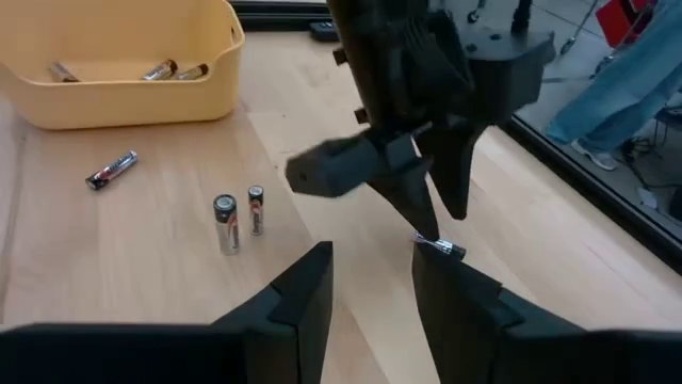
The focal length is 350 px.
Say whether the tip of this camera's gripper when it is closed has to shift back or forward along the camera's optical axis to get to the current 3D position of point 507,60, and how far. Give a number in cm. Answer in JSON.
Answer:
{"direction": "forward", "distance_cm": 5.7}

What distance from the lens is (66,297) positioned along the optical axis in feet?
0.671

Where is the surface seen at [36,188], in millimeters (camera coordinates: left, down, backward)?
(230, -4, -255)

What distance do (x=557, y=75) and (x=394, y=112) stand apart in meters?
3.432

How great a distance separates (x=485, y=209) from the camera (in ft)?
1.067

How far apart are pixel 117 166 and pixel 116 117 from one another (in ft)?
0.178

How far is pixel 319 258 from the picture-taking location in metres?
0.091

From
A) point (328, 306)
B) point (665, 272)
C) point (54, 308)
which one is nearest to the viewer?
point (328, 306)

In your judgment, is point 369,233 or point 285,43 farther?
point 285,43

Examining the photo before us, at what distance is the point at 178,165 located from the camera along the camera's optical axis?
297 mm

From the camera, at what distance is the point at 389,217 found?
0.297 metres

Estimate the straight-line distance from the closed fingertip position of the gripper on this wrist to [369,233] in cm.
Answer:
17.2

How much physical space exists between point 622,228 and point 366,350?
30.1cm

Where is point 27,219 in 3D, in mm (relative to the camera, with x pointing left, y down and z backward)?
(219, 17, -236)

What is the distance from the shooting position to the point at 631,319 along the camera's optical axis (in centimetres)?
26.4

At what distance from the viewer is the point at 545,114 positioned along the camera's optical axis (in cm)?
238.0

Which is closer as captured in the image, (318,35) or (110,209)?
(110,209)

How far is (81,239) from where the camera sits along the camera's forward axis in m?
0.232

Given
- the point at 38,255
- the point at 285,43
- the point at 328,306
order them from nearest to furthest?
1. the point at 328,306
2. the point at 38,255
3. the point at 285,43

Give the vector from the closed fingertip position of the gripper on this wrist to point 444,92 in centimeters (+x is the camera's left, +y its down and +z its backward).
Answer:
(-4.6, -7.5, -8.3)

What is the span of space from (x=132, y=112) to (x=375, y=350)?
28.2 cm

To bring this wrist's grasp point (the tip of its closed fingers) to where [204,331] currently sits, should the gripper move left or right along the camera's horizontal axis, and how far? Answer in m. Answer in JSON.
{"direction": "left", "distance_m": 0.025}

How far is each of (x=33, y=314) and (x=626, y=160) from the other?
2811 mm

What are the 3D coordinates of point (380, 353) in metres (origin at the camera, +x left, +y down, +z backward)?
(-0.023, 0.099, -0.213)

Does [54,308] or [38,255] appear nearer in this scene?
[54,308]

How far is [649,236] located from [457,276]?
363 millimetres

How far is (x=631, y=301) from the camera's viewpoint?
0.277 m
